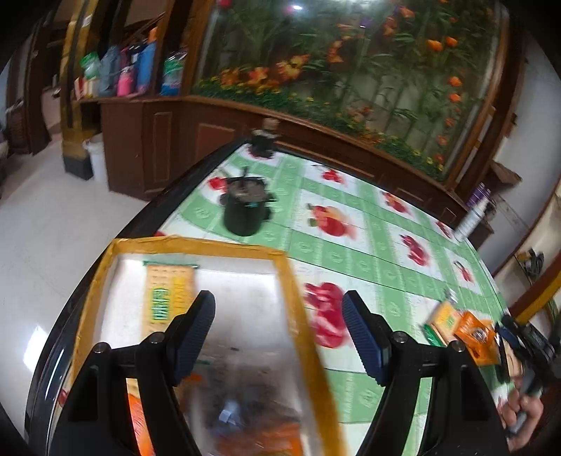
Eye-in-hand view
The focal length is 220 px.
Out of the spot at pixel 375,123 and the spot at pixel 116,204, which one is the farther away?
The spot at pixel 116,204.
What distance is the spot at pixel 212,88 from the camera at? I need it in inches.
39.6 in.
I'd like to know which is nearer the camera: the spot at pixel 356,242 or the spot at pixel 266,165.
The spot at pixel 356,242.
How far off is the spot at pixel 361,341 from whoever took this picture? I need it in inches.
3.1 in.
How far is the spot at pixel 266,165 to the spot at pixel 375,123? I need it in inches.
38.7 in.
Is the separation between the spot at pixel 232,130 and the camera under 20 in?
No.
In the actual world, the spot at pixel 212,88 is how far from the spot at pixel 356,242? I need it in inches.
47.5 in.
